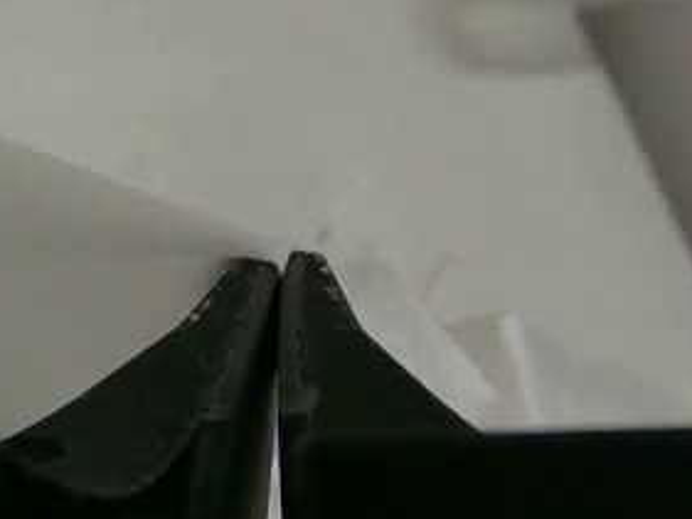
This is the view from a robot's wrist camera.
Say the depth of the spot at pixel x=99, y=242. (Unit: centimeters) 44.5
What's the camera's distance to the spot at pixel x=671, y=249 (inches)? 30.4
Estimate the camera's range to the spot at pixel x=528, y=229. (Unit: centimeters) 66.3
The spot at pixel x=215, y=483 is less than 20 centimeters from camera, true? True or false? true
